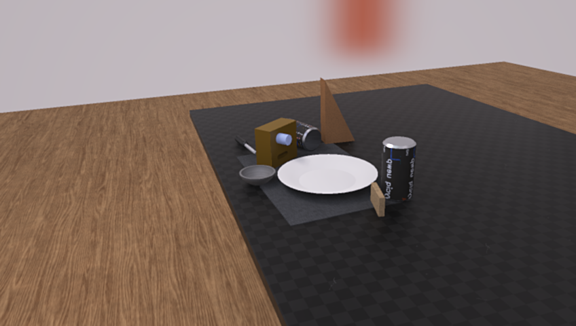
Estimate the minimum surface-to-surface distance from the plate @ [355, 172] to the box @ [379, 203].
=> 20 mm
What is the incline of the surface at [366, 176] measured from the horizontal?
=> 25°
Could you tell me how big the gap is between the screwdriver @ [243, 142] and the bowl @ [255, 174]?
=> 123 mm
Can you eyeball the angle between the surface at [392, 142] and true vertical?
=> 88°
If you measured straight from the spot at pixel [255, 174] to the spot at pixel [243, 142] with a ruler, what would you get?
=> 215 mm
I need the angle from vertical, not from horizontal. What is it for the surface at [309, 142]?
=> 0°
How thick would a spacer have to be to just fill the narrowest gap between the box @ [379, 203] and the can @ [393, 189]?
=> 17 mm
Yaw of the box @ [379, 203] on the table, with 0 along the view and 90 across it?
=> 2°
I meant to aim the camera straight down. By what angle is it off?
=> 68°
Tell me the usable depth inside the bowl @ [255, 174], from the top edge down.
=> 21 mm
